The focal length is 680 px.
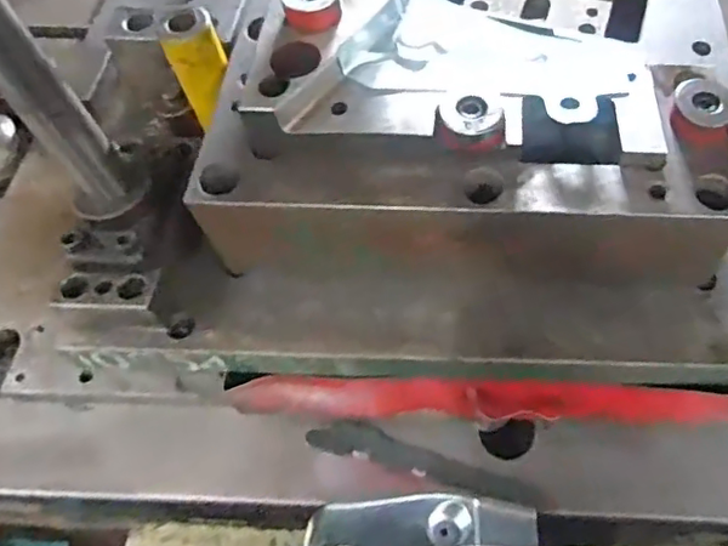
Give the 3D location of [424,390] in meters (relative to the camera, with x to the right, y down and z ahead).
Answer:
(0.054, 0.095, 0.588)

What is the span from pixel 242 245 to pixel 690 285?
0.350 meters

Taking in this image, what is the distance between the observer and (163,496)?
632mm

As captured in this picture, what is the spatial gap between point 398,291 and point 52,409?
35.7 centimetres

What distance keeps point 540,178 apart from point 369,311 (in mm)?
166

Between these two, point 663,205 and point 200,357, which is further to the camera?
point 200,357

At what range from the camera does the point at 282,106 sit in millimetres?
449

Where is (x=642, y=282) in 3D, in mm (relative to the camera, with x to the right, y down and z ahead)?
(219, 8, 510)

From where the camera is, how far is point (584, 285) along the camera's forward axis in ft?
1.675

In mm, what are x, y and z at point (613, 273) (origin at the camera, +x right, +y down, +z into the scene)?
(195, 1, 511)

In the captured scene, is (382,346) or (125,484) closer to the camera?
(382,346)

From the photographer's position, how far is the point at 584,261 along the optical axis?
1.680ft

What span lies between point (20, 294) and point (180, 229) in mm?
246

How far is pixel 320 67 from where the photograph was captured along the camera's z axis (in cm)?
45.8

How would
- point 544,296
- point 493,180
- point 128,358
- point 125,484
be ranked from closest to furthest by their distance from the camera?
point 493,180 → point 544,296 → point 128,358 → point 125,484

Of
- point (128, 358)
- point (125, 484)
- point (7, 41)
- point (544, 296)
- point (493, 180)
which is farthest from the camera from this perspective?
point (125, 484)

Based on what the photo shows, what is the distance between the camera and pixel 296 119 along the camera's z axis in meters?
0.457

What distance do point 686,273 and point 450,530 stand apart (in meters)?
0.278

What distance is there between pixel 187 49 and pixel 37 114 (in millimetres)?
124

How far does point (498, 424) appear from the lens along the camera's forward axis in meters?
0.554

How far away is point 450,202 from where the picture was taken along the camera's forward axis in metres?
0.462

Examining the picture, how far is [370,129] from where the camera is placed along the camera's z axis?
45.6 cm

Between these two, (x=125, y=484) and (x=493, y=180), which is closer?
(x=493, y=180)
